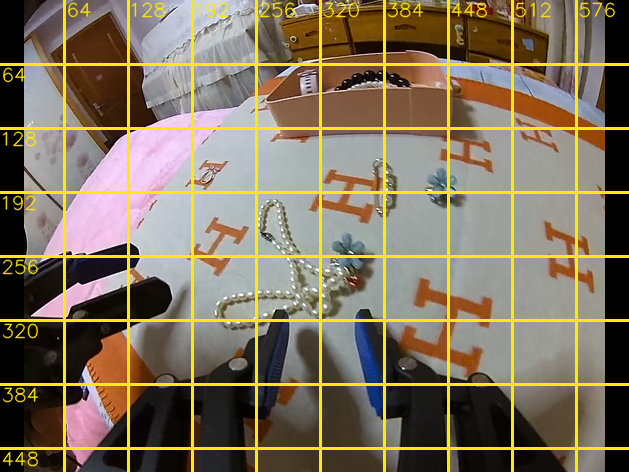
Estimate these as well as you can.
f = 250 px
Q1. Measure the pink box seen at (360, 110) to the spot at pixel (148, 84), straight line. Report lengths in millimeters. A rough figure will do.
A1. I get 2301 millimeters.

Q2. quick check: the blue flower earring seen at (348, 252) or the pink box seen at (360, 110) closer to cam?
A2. The nearer one is the blue flower earring.

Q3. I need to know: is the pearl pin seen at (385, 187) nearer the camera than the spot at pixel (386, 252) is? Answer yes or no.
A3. no

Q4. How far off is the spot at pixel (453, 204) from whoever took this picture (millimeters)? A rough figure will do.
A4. 150 millimeters or so.

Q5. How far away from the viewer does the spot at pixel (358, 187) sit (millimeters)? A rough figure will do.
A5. That's 181 millimeters.

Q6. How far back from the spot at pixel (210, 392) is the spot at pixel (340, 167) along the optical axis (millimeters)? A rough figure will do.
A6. Estimated 141 millimeters.

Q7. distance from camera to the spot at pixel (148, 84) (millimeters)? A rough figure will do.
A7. I'd say 1487 millimeters.

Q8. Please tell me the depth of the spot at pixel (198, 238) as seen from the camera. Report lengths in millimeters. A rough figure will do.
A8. Somewhere near 202 millimeters.

